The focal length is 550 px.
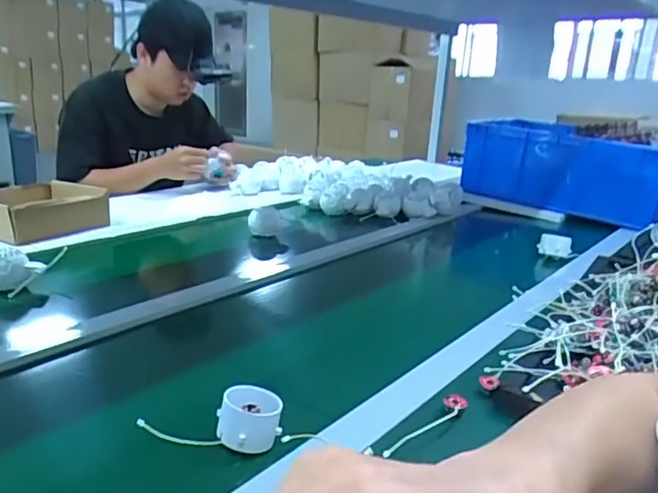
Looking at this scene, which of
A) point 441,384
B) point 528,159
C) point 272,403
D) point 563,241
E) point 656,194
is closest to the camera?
point 272,403

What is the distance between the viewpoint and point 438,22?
1714 mm

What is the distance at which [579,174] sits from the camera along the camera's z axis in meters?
1.36

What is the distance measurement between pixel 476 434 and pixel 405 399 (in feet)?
0.24

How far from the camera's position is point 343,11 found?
4.428ft

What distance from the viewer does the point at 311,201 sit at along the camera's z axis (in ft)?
4.38

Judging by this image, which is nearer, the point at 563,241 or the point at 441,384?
the point at 441,384

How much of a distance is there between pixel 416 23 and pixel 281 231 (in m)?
0.91

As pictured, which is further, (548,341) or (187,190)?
(187,190)

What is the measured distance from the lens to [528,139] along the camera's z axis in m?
1.44

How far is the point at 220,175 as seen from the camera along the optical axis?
60.29 inches

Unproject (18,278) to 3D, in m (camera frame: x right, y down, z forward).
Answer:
(-0.441, 0.046, 0.749)

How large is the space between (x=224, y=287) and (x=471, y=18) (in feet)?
4.55

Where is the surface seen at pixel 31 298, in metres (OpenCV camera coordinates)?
(-0.430, 0.076, 0.763)

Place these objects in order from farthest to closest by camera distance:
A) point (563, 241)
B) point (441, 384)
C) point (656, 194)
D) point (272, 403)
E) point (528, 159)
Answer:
point (528, 159) > point (656, 194) > point (563, 241) > point (441, 384) > point (272, 403)

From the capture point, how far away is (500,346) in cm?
66.4

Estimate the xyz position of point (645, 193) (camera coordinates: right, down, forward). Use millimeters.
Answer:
(705, -119, 1286)

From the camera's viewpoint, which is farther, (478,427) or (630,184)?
(630,184)

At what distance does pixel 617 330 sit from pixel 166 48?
122.6cm

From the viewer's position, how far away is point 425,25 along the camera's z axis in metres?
1.70

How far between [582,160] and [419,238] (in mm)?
476

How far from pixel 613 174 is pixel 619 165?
2.4 cm

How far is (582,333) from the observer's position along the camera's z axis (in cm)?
62.6
